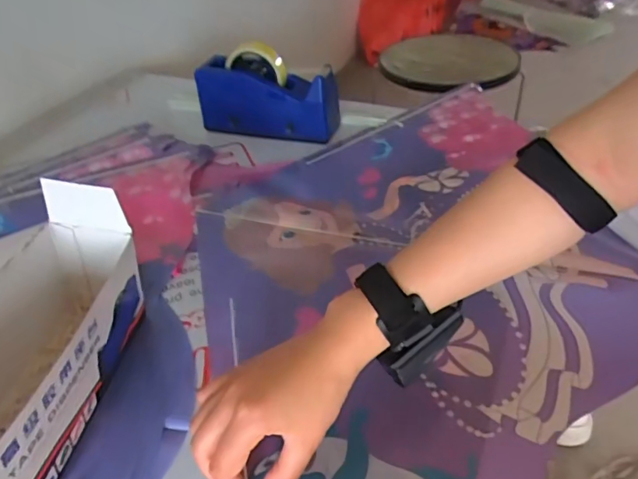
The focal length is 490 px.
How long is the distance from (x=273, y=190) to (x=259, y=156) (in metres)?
0.149

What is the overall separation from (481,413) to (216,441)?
0.205 m

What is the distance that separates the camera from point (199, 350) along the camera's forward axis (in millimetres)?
460

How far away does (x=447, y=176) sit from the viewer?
0.649m

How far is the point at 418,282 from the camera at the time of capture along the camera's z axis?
1.097ft

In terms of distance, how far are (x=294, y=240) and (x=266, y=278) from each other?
0.060m

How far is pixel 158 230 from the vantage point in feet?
1.960

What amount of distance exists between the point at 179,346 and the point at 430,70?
80.6 centimetres

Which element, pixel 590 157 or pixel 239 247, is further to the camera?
pixel 239 247

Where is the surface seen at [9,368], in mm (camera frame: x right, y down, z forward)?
(-251, 104, 402)

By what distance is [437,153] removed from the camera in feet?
2.284

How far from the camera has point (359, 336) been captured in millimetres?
339

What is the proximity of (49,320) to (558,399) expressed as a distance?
0.448 m

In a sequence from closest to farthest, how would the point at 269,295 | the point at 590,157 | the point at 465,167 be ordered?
the point at 590,157, the point at 269,295, the point at 465,167

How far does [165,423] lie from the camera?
402 mm

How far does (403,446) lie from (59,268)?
0.342 m

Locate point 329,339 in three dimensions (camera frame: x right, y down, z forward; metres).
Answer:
(0.007, 0.070, 0.345)

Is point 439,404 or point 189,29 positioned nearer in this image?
point 439,404

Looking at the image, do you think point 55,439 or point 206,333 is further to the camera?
point 206,333

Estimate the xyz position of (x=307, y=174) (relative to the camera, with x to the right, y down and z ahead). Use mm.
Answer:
(-16, -87, 666)

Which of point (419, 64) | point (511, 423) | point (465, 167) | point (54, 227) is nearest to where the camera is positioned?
point (511, 423)

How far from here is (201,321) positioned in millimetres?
485

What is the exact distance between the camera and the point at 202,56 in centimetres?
130.9
